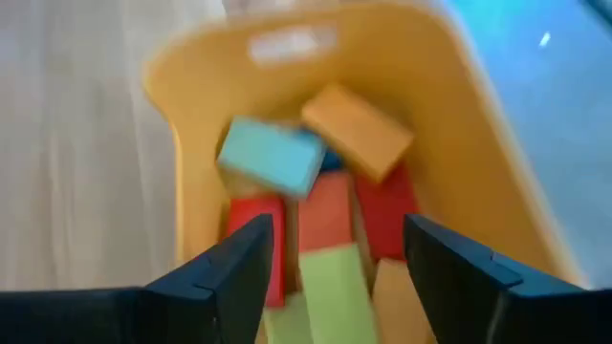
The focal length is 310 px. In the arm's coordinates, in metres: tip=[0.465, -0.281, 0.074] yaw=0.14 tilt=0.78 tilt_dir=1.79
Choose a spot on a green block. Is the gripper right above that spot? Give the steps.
Green block: at (340, 314)
Going straight down, the gripper lands at: (341, 247)
Gap right in the image ≈ -0.001 m
Gap up in the image ≈ -0.029 m
Image right, in the arm's axes = (cos(yaw), sin(yaw)) = (cos(0.14), sin(0.14)) = (0.990, 0.140)
Image up, in the arm's axes = (-sin(yaw), cos(yaw)) = (-0.140, 0.990)
Move = gap right × image right + gap up × image up = -0.001 × (0.990, 0.140) + (-0.029) × (-0.140, 0.990) = (0.003, -0.029) m
New position = tip + move = (0.465, -0.281) + (0.003, -0.029) = (0.468, -0.310) m
Distance to move = √(0.003² + (-0.029)²) = 0.029 m
Lined up (within 0.02 m)? 0.029 ≥ 0.02, so no
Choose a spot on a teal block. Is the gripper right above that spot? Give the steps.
Teal block: at (274, 156)
Going straight down, the gripper lands at: (341, 247)
Gap right in the image ≈ -0.033 m
Gap up in the image ≈ 0.049 m
Image right, in the arm's axes = (cos(yaw), sin(yaw)) = (cos(0.14), sin(0.14)) = (0.990, 0.140)
Image up, in the arm's axes = (-sin(yaw), cos(yaw)) = (-0.140, 0.990)
Move = gap right × image right + gap up × image up = -0.033 × (0.990, 0.140) + 0.049 × (-0.140, 0.990) = (-0.040, 0.044) m
New position = tip + move = (0.465, -0.281) + (-0.040, 0.044) = (0.425, -0.237) m
Distance to move = √((-0.040)² + 0.044²) = 0.059 m
Lined up (within 0.02 m)? 0.059 ≥ 0.02, so no
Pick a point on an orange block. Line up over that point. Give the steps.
Orange block: at (364, 135)
Going straight down, the gripper lands at: (341, 247)
Gap right in the image ≈ 0.015 m
Gap up in the image ≈ 0.058 m
Image right, in the arm's axes = (cos(yaw), sin(yaw)) = (cos(0.14), sin(0.14)) = (0.990, 0.140)
Image up, in the arm's axes = (-sin(yaw), cos(yaw)) = (-0.140, 0.990)
Move = gap right × image right + gap up × image up = 0.015 × (0.990, 0.140) + 0.058 × (-0.140, 0.990) = (0.007, 0.060) m
New position = tip + move = (0.465, -0.281) + (0.007, 0.060) = (0.472, -0.221) m
Distance to move = √(0.007² + 0.060²) = 0.060 m
Lined up before moving (within 0.02 m)? 0.060 ≥ 0.02, so no
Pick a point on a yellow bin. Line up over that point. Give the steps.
Yellow bin: at (245, 68)
Going straight down, the gripper lands at: (341, 247)
Gap right in the image ≈ -0.048 m
Gap up in the image ≈ 0.091 m
Image right, in the arm's axes = (cos(yaw), sin(yaw)) = (cos(0.14), sin(0.14)) = (0.990, 0.140)
Image up, in the arm's axes = (-sin(yaw), cos(yaw)) = (-0.140, 0.990)
Move = gap right × image right + gap up × image up = -0.048 × (0.990, 0.140) + 0.091 × (-0.140, 0.990) = (-0.060, 0.083) m
New position = tip + move = (0.465, -0.281) + (-0.060, 0.083) = (0.405, -0.198) m
Distance to move = √((-0.060)² + 0.083²) = 0.102 m
Lined up before moving (within 0.02 m)? 0.102 ≥ 0.02, so no
